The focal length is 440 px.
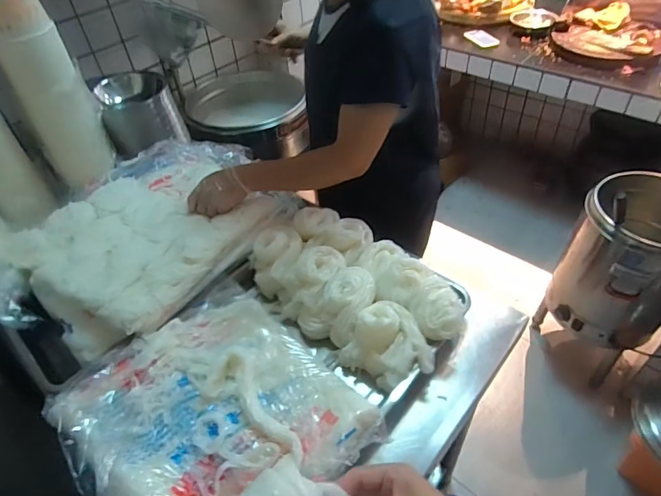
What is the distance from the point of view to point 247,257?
2.888 feet

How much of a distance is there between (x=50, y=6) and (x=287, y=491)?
4.337ft

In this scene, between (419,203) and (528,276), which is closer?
(419,203)

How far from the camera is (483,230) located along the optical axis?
2.279m

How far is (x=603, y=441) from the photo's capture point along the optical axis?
140.3cm

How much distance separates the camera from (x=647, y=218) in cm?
124.9

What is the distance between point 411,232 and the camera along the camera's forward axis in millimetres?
1077

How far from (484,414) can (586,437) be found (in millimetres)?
355

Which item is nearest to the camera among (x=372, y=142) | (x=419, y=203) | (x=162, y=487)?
(x=162, y=487)

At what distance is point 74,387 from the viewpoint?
0.661 m

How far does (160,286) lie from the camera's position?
0.774m

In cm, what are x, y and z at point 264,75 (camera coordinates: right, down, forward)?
(-23.2, -60.3, 155.7)

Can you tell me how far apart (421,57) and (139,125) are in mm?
760

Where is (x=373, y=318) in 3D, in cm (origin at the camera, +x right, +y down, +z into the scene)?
(6.8, 11.0, 69.9)

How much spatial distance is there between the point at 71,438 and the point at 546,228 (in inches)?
80.15

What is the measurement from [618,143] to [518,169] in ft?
1.593

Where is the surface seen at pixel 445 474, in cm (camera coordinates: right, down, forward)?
(32.7, 64.2, 126.3)

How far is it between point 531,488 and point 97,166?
57.59 inches

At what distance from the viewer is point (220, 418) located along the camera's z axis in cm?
65.2

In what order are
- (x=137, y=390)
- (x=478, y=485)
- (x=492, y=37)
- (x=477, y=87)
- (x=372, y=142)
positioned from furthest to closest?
(x=477, y=87)
(x=492, y=37)
(x=478, y=485)
(x=372, y=142)
(x=137, y=390)

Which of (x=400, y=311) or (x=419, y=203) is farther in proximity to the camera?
(x=419, y=203)

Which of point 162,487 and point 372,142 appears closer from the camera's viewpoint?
point 162,487

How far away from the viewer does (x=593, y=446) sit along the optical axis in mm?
1415
